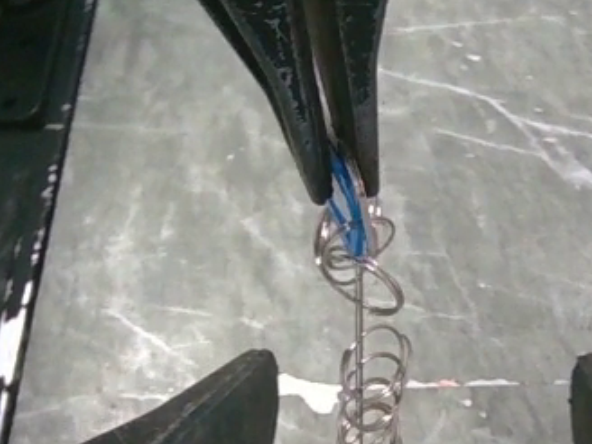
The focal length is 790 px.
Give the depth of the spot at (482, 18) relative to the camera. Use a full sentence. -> From the lens, the spot at (482, 18) is about 452 mm away.
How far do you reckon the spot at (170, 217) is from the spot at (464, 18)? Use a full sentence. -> The spot at (464, 18) lies at a distance from the spot at (170, 217) of about 202 mm.
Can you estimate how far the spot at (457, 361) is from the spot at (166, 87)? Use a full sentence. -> The distance separating the spot at (166, 87) and the spot at (457, 361) is roughly 214 mm.
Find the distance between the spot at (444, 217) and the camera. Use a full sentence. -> The depth of the spot at (444, 217) is 385 mm.
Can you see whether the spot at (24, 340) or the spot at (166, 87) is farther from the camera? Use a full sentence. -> Of the pair the spot at (24, 340) and the spot at (166, 87), the one farther out is the spot at (166, 87).
